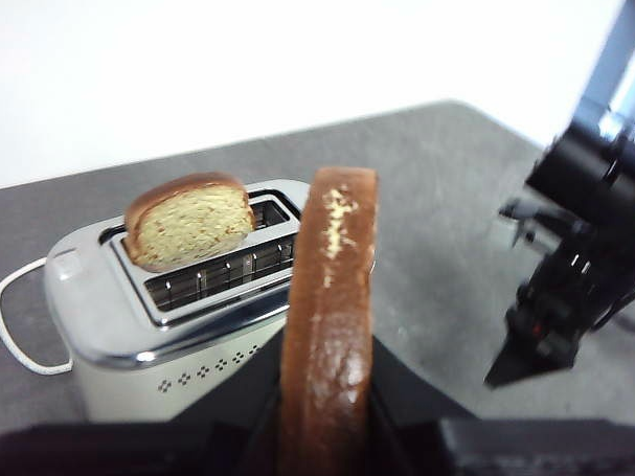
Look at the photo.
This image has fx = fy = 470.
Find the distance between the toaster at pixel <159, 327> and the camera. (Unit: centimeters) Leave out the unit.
32.8
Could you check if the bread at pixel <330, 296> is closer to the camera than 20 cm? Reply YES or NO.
YES
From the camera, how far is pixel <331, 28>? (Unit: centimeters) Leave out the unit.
83.3
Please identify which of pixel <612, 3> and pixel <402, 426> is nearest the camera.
pixel <402, 426>
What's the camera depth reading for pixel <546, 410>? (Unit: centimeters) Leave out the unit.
52.9
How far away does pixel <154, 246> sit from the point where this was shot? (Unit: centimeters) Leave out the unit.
38.2
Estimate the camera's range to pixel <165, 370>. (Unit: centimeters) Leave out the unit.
32.8
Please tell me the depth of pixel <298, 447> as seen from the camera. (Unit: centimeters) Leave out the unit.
8.5
